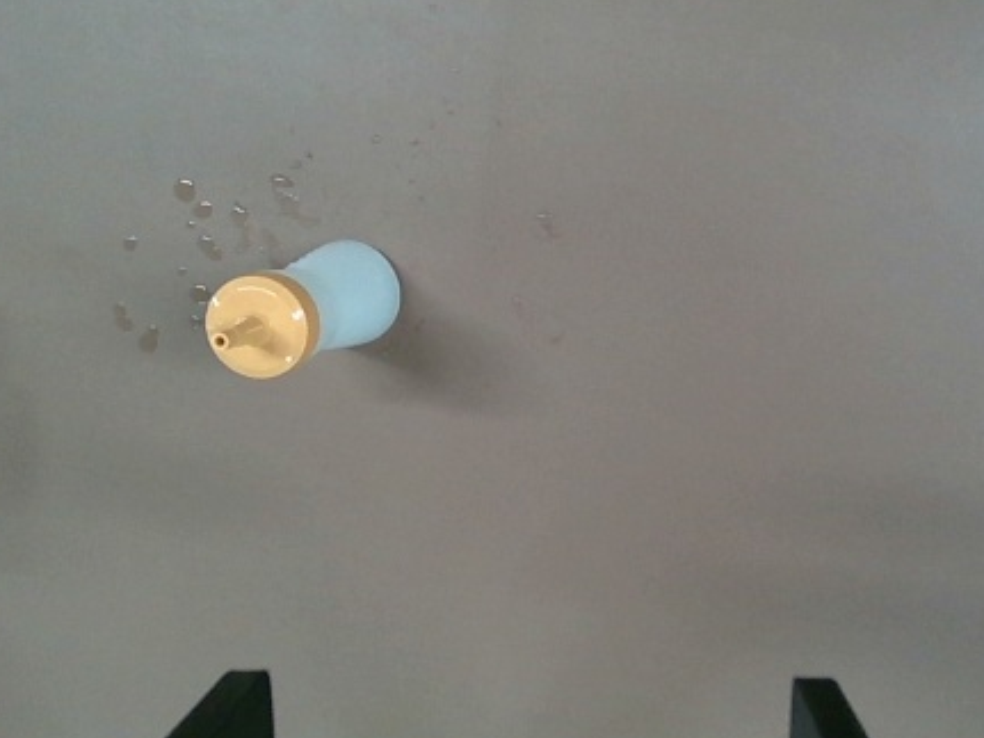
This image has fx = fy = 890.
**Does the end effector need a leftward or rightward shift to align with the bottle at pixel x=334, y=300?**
left

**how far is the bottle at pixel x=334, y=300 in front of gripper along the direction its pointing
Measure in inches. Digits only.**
13.2

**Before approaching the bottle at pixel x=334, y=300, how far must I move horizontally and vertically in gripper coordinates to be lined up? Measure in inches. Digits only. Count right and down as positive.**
-5.2, -2.4

